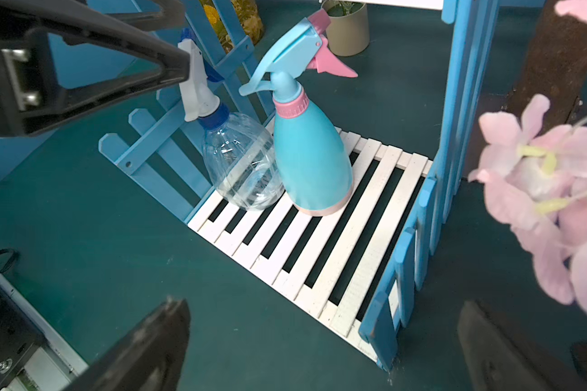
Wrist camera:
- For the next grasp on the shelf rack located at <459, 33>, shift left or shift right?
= right
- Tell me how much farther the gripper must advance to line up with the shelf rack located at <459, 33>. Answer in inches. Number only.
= 3.2
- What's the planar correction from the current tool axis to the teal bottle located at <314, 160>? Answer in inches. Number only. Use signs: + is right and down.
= -0.1, 2.1
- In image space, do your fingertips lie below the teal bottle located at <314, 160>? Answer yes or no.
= yes
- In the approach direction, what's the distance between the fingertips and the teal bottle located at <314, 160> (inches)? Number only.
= 8.4
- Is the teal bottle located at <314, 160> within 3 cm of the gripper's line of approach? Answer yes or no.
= no
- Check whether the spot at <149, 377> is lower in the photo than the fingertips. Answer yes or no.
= yes
